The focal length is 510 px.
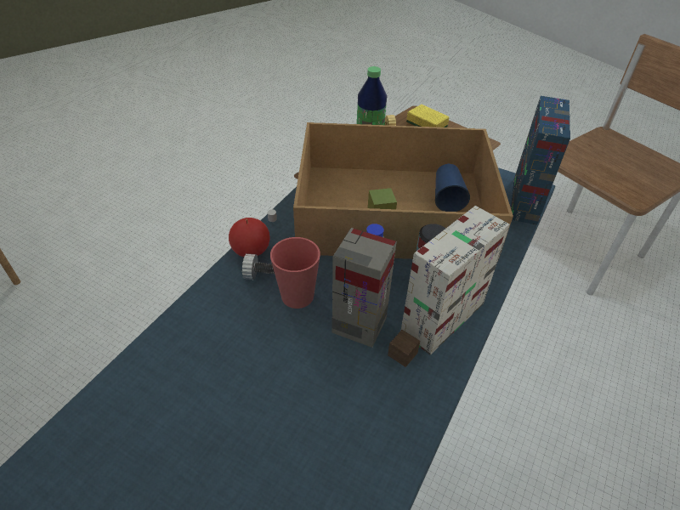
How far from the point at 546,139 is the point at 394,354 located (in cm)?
49.8

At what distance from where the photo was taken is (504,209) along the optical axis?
0.963 metres

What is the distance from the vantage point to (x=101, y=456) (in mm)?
724

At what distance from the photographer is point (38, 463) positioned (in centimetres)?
71.5

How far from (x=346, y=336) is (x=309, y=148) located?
498 mm

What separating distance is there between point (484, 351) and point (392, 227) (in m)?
1.131

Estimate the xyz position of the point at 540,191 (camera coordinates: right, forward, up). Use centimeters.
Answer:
(40.7, 104.0, 12.9)

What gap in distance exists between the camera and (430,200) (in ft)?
3.758

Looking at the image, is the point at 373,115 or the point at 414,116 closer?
the point at 373,115

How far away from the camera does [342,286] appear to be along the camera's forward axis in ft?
2.591

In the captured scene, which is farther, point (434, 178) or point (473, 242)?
point (434, 178)

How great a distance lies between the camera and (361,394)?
80.1cm

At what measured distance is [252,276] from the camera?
945 millimetres

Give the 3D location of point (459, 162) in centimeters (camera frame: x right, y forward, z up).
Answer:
(28.0, 120.1, 21.6)

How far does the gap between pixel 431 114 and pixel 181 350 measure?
89.4 cm

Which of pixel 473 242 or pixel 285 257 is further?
pixel 285 257

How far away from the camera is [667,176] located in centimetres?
194.6
